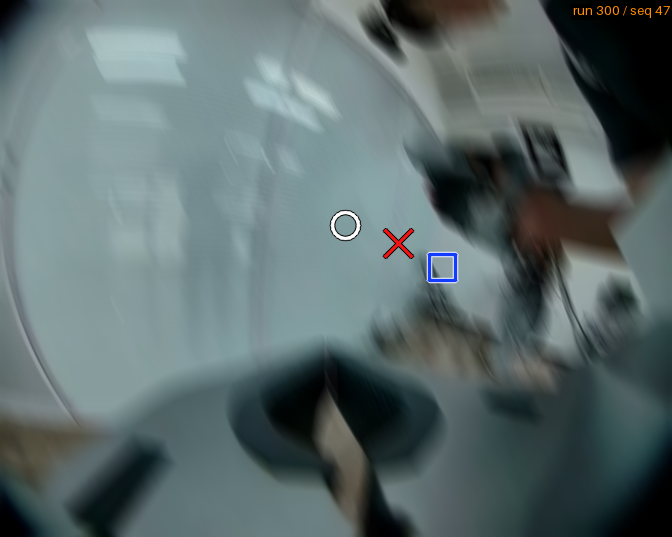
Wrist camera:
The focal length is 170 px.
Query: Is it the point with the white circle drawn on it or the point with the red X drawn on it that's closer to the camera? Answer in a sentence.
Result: That's the point with the white circle drawn on it.
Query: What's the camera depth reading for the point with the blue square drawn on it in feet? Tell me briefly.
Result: Roughly 6.8 ft from the viewpoint.
